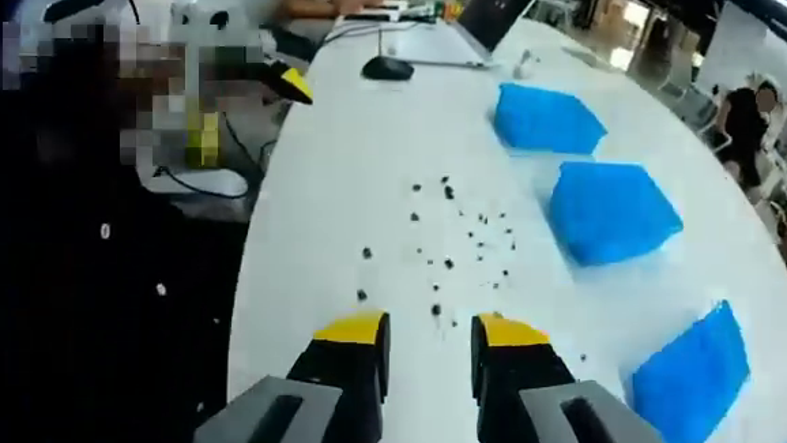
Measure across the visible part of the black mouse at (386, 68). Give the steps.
Real span ≈ 9.6 cm
Endpoints: (362, 68), (413, 68)
Apparent span = 413 - 362 = 51 px
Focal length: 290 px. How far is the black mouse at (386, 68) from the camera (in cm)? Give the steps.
Depth = focal length · real span / apparent span = 290 · 9.6 / 51 = 54.6 cm
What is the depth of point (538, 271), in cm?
26.0
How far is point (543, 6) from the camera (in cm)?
375.9
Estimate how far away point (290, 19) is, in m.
0.989
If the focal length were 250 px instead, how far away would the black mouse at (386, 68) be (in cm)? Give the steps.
Depth = focal length · real span / apparent span = 250 · 9.6 / 51 = 47.1 cm
